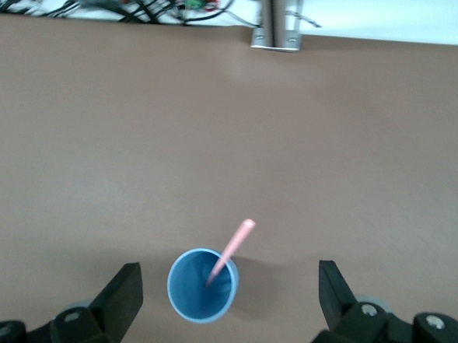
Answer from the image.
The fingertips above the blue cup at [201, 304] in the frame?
Yes.
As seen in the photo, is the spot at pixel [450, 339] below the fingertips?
Yes.
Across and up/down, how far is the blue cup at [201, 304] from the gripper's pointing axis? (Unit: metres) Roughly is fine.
The alignment correction needed for the blue cup at [201, 304] in the gripper's own frame is 0.05 metres to the left and 0.15 metres down.
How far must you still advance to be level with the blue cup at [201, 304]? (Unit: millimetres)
It's 199 millimetres.
